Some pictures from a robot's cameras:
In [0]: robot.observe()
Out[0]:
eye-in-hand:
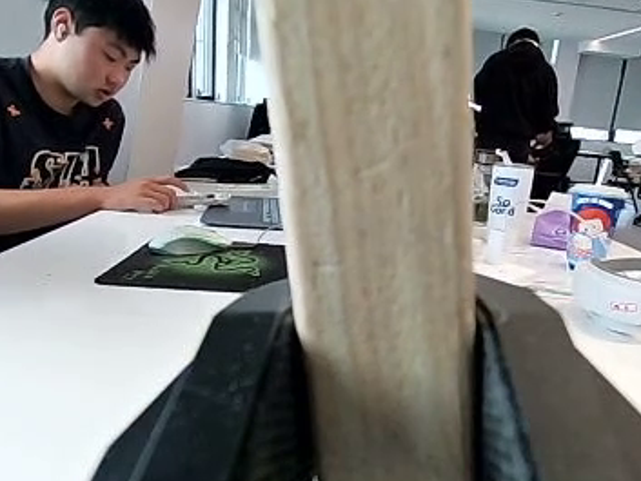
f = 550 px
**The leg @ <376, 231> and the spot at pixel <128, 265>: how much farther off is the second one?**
0.698 meters

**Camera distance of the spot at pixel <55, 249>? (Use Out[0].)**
0.847 meters

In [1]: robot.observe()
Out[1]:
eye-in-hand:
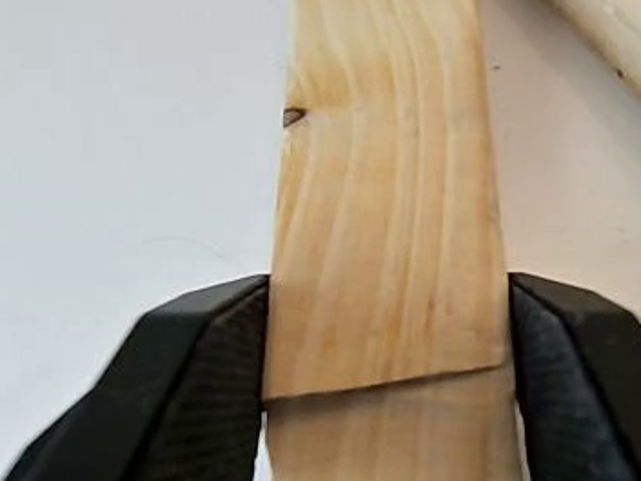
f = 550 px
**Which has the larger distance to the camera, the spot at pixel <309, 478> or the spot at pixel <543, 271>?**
the spot at pixel <543, 271>

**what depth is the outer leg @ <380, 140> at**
0.100 meters

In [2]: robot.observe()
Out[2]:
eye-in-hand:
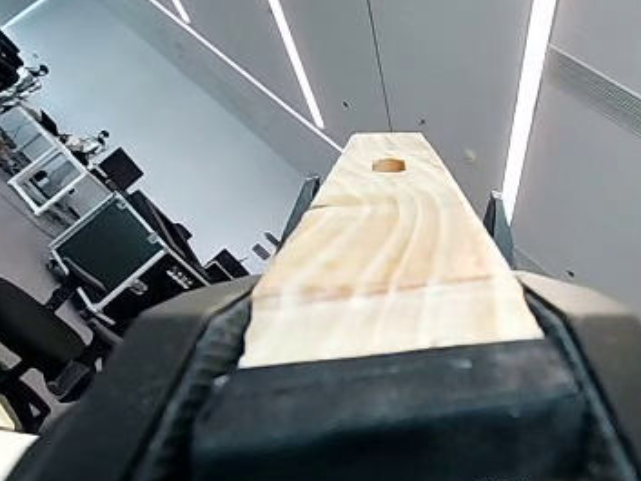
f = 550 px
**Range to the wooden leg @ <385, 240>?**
0.091 meters

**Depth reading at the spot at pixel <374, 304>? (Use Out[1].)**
0.088 meters

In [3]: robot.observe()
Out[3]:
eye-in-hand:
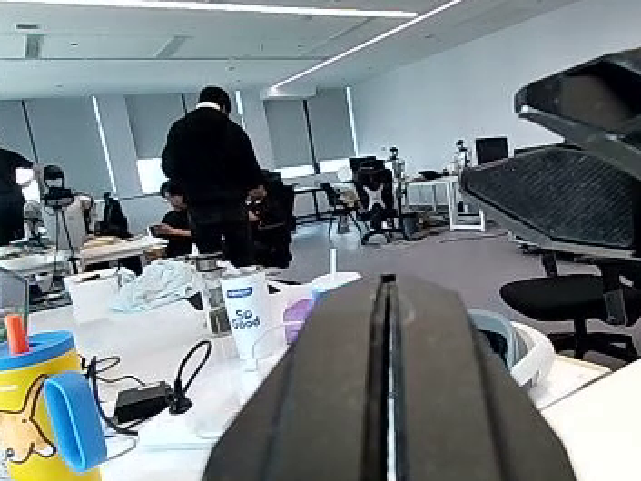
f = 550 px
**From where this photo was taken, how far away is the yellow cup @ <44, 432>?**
0.561 meters

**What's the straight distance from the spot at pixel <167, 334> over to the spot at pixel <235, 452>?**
1.345 meters

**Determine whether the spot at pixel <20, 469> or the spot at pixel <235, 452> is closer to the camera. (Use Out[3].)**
the spot at pixel <235, 452>

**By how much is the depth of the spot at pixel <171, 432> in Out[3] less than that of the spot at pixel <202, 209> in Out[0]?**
0.412 meters

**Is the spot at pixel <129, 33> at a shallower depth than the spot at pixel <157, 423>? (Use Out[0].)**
no

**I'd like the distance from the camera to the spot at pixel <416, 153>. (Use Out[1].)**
0.098 meters

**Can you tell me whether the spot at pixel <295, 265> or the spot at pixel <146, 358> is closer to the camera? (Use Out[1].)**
the spot at pixel <146, 358>

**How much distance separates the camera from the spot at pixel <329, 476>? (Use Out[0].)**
0.075 meters

